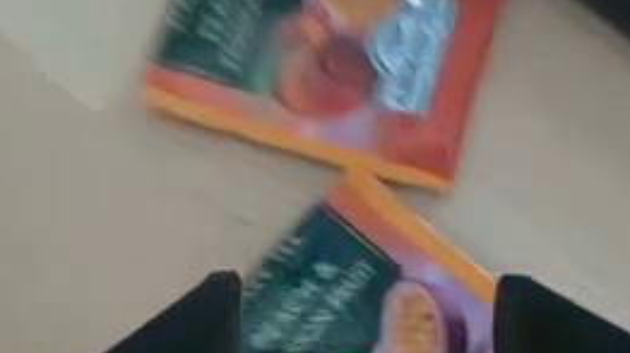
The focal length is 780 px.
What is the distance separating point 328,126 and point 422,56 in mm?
28

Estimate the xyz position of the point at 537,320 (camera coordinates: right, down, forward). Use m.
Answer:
(0.026, 0.017, 0.091)

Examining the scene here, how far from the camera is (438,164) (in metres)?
0.18

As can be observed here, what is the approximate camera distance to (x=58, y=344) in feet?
0.56

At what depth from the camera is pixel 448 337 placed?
0.17m

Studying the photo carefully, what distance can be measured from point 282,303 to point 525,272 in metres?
0.05

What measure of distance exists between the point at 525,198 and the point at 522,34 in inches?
1.58

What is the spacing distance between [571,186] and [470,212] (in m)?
0.02

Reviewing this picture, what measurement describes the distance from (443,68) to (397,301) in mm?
55

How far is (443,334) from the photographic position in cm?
16.7

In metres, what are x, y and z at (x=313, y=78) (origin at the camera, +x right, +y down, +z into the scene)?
(0.000, -0.023, 0.181)

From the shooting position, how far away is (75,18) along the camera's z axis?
191 millimetres

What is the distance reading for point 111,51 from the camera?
18.9cm

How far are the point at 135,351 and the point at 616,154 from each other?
13.6 cm

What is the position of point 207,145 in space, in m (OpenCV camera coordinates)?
(-0.025, -0.007, 0.182)

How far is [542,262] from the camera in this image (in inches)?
6.83

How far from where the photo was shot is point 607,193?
0.18 m

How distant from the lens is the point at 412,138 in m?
0.18
